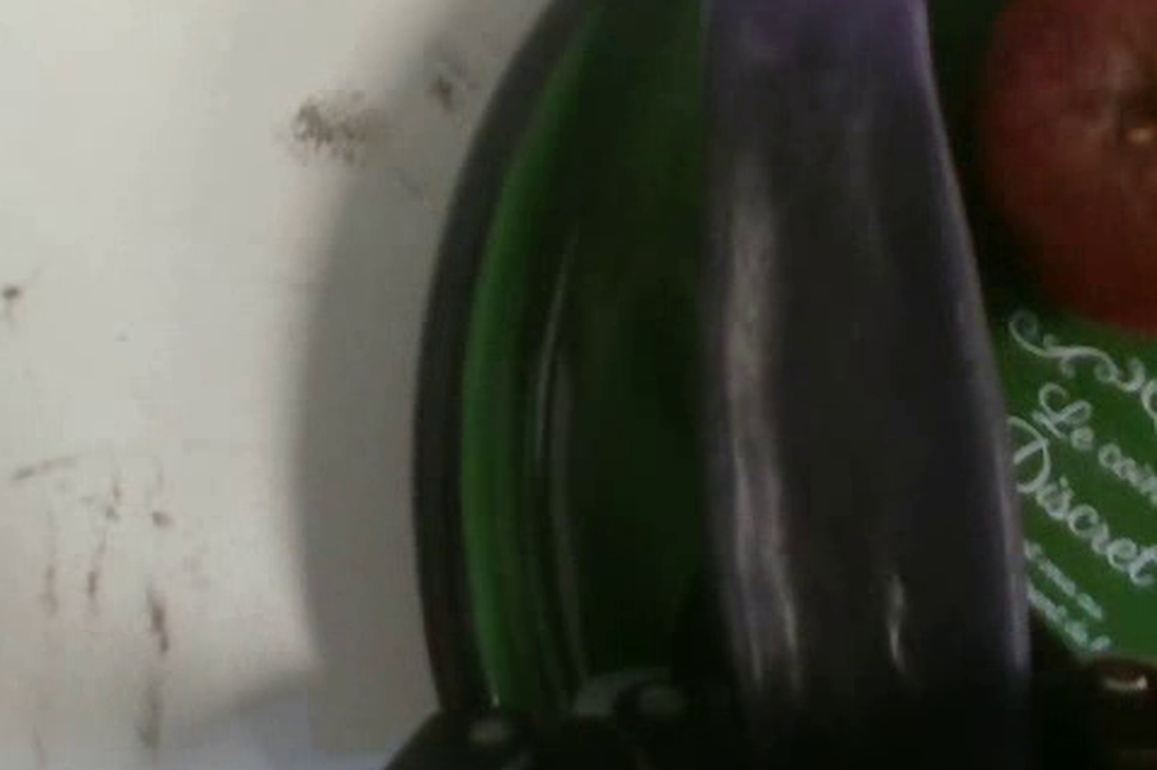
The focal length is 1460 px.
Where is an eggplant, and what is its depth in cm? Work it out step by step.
Pixel: (860, 497)
Edges: (704, 360), (986, 331)
Size in pixels = √((986 − 704)² + (360 − 331)²) = 283 px
Real size ≈ 3.1 cm
Depth = focal length × real size ÷ size in pixels = 1460 × 3.1 ÷ 283 = 16.0 cm
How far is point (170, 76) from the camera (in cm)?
19.6
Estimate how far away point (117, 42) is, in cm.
19.4
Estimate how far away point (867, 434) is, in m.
0.156
